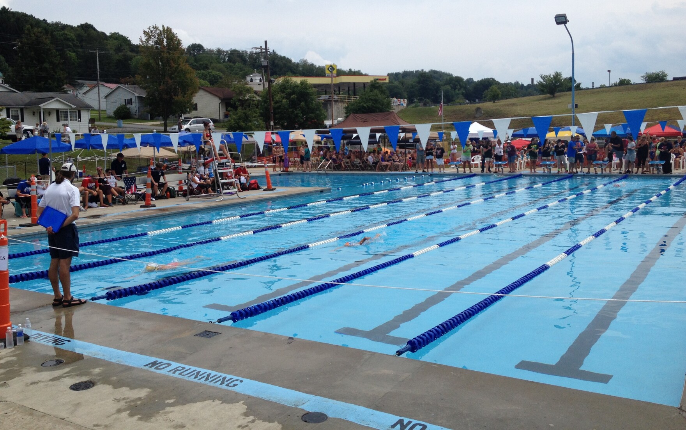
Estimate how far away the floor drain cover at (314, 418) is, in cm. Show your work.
Edges: (301, 417), (328, 417)
True size ≈ 15.8 cm
Size in the image = 328 − 301 = 27 px
Focal length ≈ 560 px
Depth = focal length × true size ÷ size in the image = 560 × 15.8 ÷ 27 = 327.7 cm
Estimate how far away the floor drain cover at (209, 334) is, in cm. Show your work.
Edges: (194, 335), (221, 333)
True size ≈ 23.7 cm
Size in the image = √((221 − 194)² + (335 − 333)²) = 27 px
Depth = focal length × true size ÷ size in the image = 560 × 23.7 ÷ 27 = 491.6 cm
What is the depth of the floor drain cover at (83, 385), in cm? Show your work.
Edges: (69, 388), (94, 383)
True size ≈ 17.9 cm
Size in the image = √((94 − 69)² + (388 − 383)²) = 25 px
Depth = focal length × true size ÷ size in the image = 560 × 17.9 ÷ 25 = 401.0 cm
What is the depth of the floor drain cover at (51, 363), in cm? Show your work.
Edges: (41, 364), (64, 361)
True size ≈ 17.8 cm
Size in the image = √((64 − 41)² + (364 − 361)²) = 23 px
Depth = focal length × true size ÷ size in the image = 560 × 17.8 ÷ 23 = 433.4 cm
